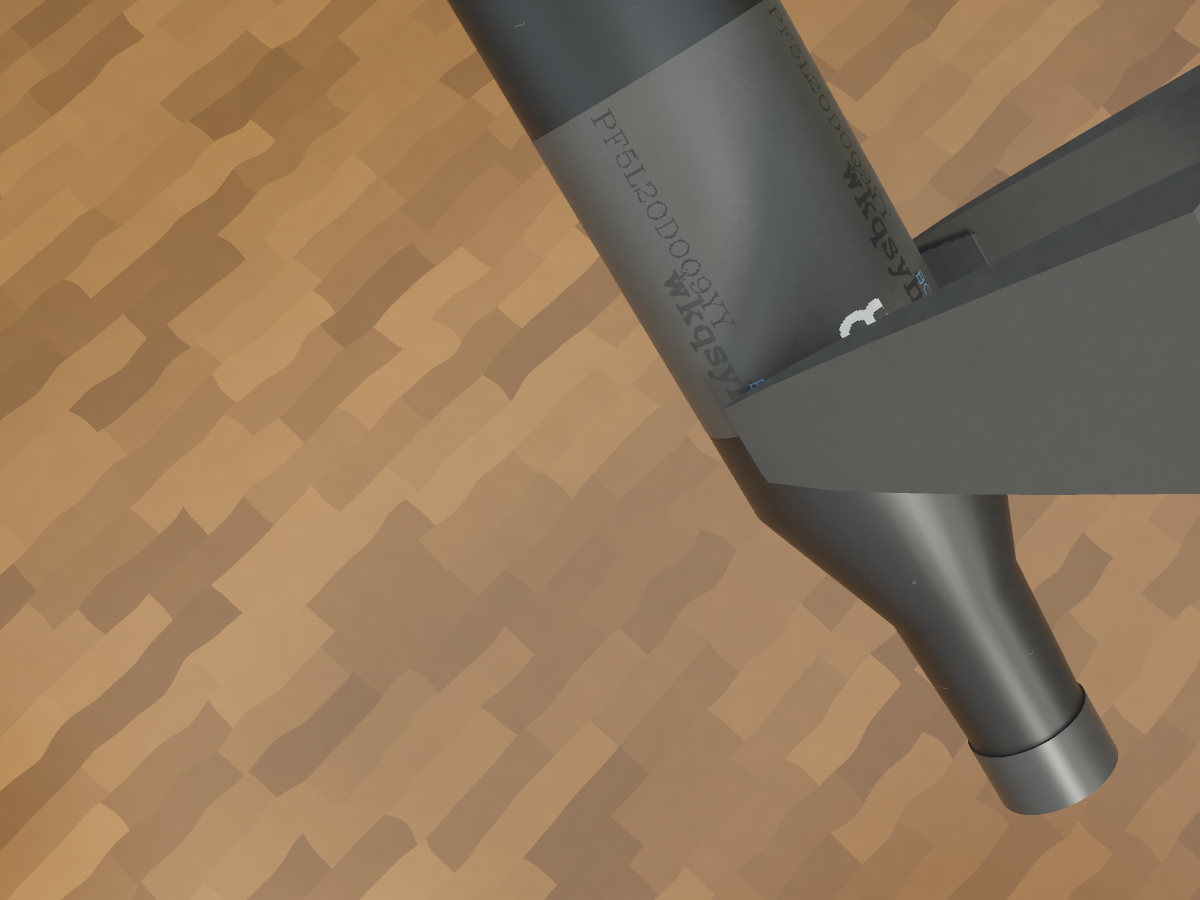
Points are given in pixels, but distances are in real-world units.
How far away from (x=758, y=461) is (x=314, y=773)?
1.175m

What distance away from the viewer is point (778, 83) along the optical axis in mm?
307

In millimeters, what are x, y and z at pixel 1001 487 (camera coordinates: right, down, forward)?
(70, 7, 269)

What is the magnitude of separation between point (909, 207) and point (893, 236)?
1.347 metres

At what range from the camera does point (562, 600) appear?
1.477 m

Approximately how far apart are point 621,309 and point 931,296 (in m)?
1.313

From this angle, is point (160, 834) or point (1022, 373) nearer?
point (1022, 373)

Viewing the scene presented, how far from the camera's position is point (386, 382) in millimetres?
1552

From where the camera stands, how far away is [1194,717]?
56.86 inches

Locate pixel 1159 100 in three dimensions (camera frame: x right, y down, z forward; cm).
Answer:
(11.0, -6.9, 30.4)

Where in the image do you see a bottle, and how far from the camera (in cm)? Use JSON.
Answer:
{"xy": [765, 284], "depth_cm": 31.0}

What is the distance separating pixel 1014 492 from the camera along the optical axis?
0.268 m

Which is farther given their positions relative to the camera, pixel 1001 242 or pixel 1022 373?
pixel 1001 242

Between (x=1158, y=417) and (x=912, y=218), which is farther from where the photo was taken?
(x=912, y=218)

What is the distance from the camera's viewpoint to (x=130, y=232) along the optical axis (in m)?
1.606

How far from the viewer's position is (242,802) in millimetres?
1409

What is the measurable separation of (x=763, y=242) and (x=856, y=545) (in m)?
0.070

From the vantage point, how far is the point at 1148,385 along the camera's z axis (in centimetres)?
23.3
